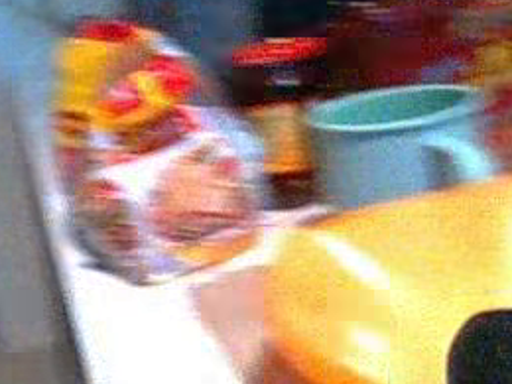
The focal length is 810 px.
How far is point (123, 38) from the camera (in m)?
0.46
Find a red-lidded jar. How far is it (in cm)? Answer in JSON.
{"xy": [280, 71], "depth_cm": 50.4}
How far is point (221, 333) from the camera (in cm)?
37.2
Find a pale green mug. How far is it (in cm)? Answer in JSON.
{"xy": [398, 140], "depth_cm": 36.6}
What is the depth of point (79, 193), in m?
0.47
